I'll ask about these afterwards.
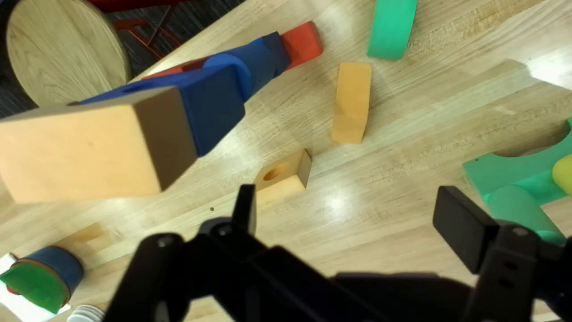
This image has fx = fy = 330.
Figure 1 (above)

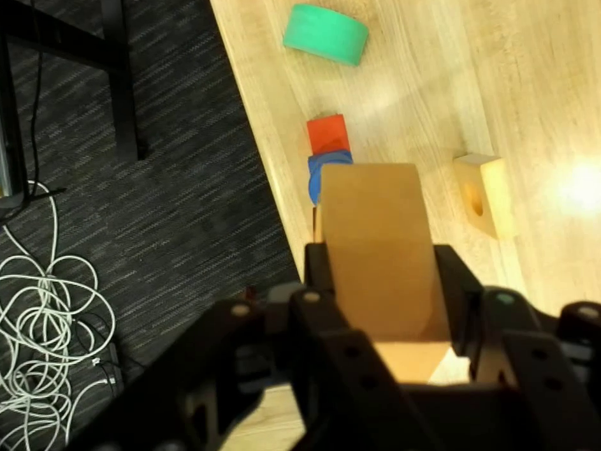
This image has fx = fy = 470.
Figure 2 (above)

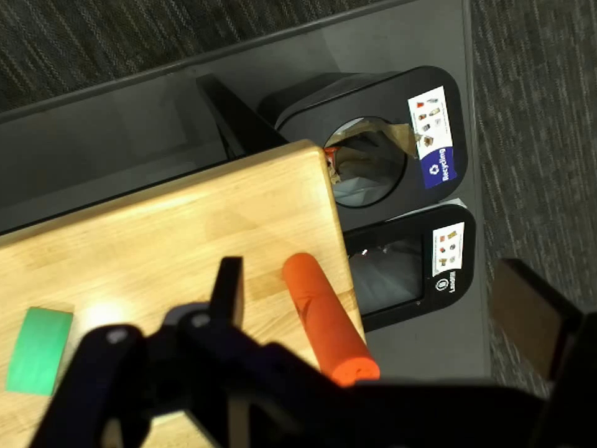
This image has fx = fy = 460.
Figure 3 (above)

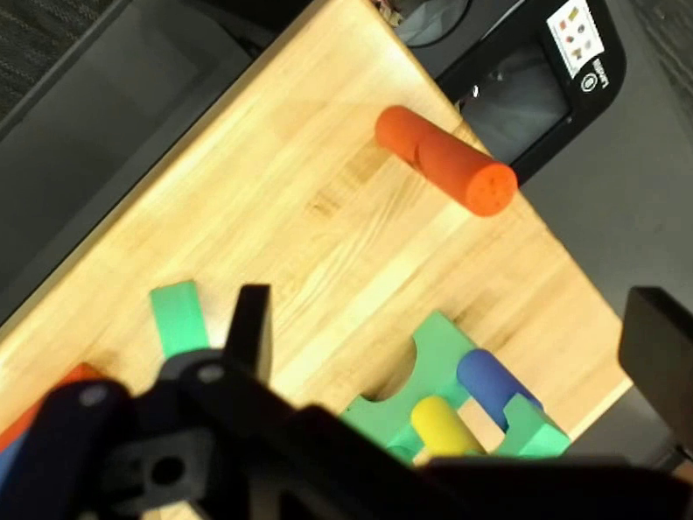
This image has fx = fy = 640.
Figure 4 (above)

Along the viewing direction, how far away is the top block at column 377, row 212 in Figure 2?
168 mm.
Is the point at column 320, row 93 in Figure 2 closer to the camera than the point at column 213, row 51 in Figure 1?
No.
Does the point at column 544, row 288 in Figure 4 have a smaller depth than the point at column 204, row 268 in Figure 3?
No.
